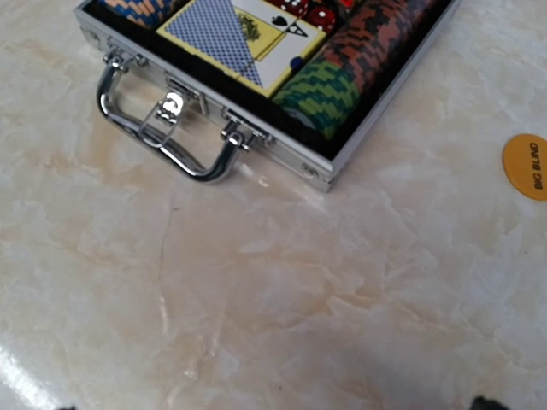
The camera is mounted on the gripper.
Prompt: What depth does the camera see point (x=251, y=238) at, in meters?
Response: About 0.243 meters.

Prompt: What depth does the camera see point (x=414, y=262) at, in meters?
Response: About 0.240 meters.

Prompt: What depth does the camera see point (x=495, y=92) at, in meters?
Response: About 0.287 meters.

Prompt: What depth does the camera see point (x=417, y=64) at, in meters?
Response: About 0.293 meters.

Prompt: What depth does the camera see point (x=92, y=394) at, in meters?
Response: About 0.209 meters.

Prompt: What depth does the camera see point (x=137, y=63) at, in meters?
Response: About 0.255 meters.

